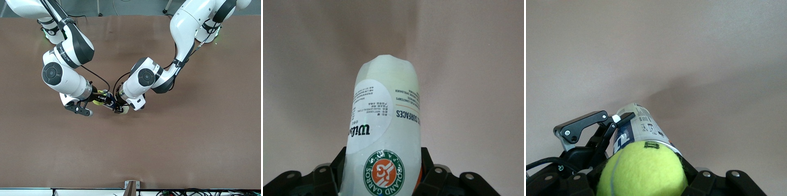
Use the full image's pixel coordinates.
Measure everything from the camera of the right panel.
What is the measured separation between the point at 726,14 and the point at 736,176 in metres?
0.303

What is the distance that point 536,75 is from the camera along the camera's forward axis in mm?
417

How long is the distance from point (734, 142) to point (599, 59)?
376 millimetres

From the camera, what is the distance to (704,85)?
1.145ft

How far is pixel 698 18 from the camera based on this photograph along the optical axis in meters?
0.312

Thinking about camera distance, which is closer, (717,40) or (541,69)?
(717,40)

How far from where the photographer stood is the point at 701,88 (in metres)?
0.352

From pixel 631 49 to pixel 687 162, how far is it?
29.3 centimetres

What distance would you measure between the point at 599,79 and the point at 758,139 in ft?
1.318

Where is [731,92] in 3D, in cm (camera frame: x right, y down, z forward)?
(16.0, -1.3, 34.2)

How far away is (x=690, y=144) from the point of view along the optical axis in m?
0.396

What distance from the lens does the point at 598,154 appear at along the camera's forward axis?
190 mm

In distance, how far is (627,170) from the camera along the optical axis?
0.335 ft

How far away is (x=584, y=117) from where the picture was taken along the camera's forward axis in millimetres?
186

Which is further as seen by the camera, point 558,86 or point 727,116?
point 558,86

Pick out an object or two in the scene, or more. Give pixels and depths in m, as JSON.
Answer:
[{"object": "tennis ball", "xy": [640, 169], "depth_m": 0.101}]

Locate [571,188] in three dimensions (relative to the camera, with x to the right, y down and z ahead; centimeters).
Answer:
(-5.2, 5.4, 9.5)

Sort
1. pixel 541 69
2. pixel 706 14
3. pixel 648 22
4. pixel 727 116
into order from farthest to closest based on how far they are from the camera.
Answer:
pixel 541 69
pixel 727 116
pixel 648 22
pixel 706 14
